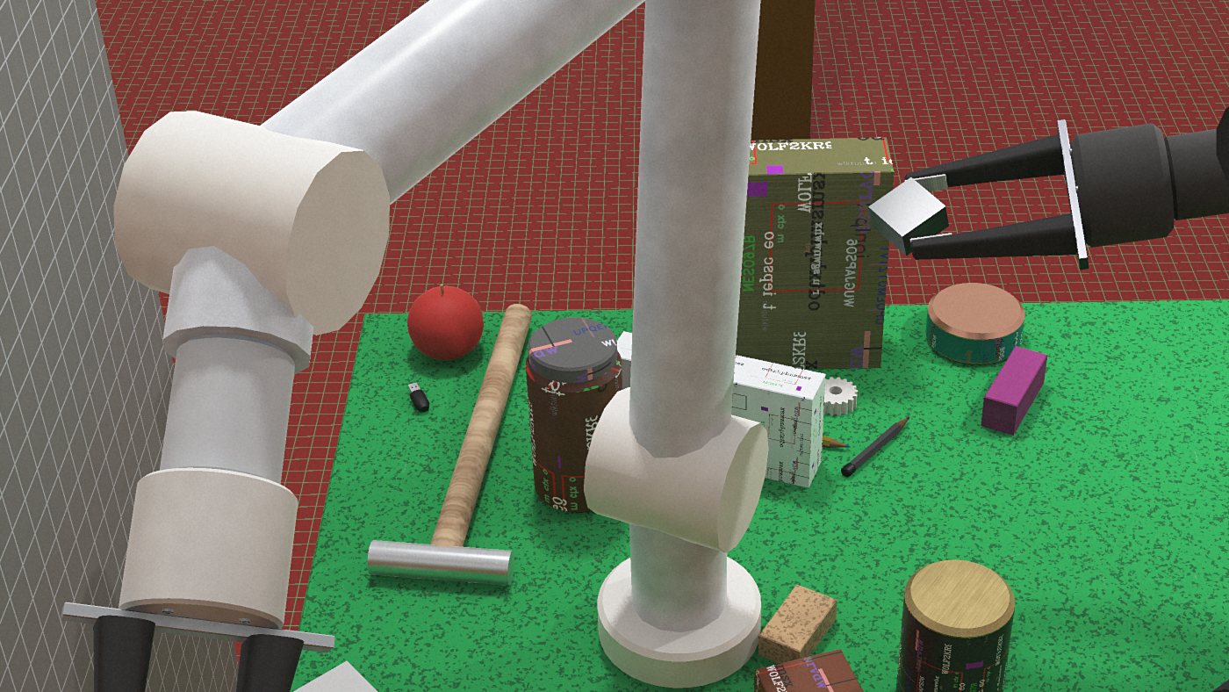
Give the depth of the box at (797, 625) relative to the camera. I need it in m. 1.36 metres
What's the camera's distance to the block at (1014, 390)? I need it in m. 1.56 metres
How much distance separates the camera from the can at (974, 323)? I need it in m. 1.63 metres
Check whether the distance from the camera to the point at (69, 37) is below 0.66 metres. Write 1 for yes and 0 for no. 0
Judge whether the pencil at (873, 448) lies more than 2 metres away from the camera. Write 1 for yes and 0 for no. 0
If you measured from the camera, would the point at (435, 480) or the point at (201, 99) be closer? The point at (435, 480)
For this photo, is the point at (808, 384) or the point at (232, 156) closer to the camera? The point at (232, 156)
